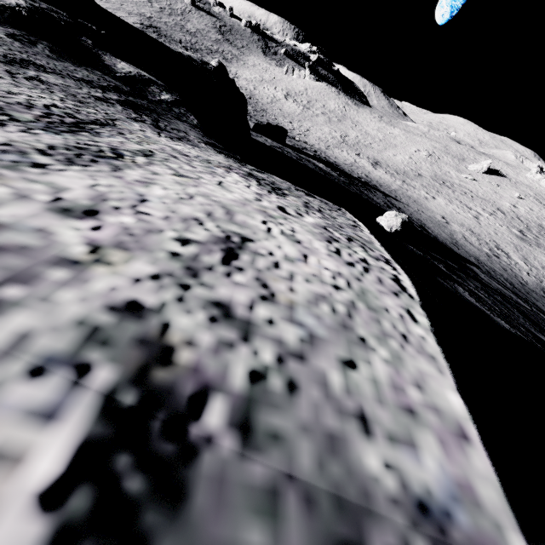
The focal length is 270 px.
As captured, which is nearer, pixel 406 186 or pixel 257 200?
pixel 257 200

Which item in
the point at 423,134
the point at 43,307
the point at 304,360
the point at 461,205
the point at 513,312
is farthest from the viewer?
the point at 423,134

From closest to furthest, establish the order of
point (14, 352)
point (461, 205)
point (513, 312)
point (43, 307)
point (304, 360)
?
1. point (14, 352)
2. point (43, 307)
3. point (304, 360)
4. point (513, 312)
5. point (461, 205)

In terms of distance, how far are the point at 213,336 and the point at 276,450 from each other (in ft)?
0.47

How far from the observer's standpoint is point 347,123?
53688 millimetres

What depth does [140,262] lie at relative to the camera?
1.33 ft

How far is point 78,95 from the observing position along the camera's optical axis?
1462mm

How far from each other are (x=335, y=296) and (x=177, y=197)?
431 mm

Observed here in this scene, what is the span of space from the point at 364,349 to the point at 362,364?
0.03 meters

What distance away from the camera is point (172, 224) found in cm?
53

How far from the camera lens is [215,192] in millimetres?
775

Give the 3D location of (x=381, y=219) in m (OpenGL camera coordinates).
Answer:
(2.71, 1.32, -6.75)

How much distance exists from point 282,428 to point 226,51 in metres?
97.2

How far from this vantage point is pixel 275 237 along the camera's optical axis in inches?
25.5

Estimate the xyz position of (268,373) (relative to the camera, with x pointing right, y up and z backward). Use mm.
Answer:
(-5, -124, -334)

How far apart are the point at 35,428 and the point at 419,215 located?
24011 millimetres

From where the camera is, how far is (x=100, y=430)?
226 millimetres

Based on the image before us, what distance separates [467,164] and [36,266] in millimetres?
63715

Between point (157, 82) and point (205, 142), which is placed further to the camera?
point (157, 82)

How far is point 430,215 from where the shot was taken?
23.5 metres

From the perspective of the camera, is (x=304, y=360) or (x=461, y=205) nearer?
(x=304, y=360)

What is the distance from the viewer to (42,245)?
0.36 metres

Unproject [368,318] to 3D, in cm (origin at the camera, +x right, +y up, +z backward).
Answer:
(18, -9, -51)
